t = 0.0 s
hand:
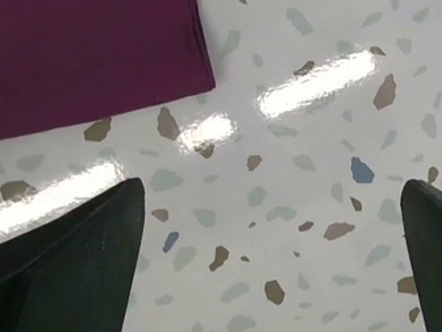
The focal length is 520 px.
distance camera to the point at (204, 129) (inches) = 12.3
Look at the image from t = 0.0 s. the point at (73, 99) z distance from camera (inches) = 11.8
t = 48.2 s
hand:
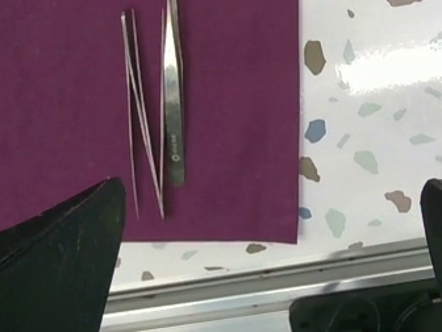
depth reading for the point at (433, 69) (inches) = 11.4
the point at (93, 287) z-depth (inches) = 5.1
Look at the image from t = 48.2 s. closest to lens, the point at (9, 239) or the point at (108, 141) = point at (9, 239)
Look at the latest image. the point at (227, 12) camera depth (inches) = 11.5
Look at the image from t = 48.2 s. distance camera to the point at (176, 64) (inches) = 11.8
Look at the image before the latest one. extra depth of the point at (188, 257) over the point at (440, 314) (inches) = 9.1
